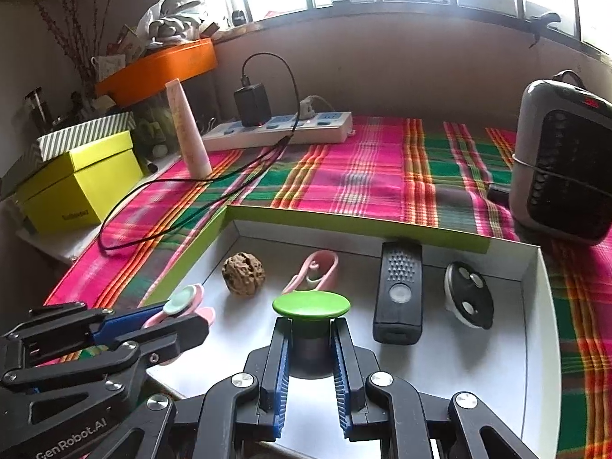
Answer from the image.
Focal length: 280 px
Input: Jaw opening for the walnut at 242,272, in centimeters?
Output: 3 centimeters
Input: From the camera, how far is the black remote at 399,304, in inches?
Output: 6 inches
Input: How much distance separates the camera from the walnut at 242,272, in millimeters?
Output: 180 millimeters
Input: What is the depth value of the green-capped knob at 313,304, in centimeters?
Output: 11 centimeters
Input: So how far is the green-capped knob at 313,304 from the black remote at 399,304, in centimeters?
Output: 6 centimeters
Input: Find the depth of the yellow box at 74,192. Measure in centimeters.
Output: 31 centimeters
